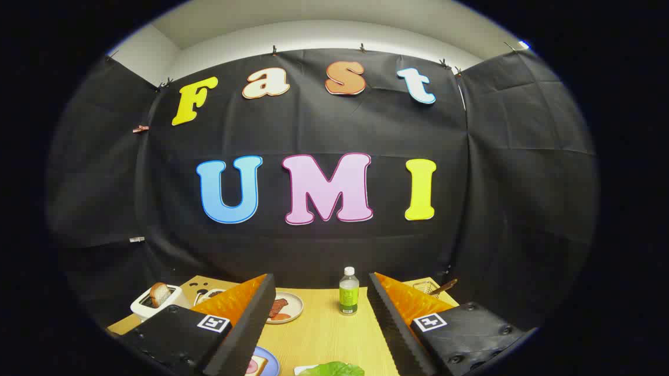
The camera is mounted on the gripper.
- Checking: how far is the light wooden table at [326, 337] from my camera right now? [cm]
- The camera is 38.5 cm from the light wooden table at [326, 337].
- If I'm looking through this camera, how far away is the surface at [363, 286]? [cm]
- It's 74.2 cm away.
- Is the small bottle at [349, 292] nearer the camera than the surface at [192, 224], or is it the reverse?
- The small bottle at [349, 292], by the look of it.
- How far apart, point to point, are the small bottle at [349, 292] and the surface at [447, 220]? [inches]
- Looks like 23.7 in.
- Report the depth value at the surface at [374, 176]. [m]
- It's 0.759 m away.
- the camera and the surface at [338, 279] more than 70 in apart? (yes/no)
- No
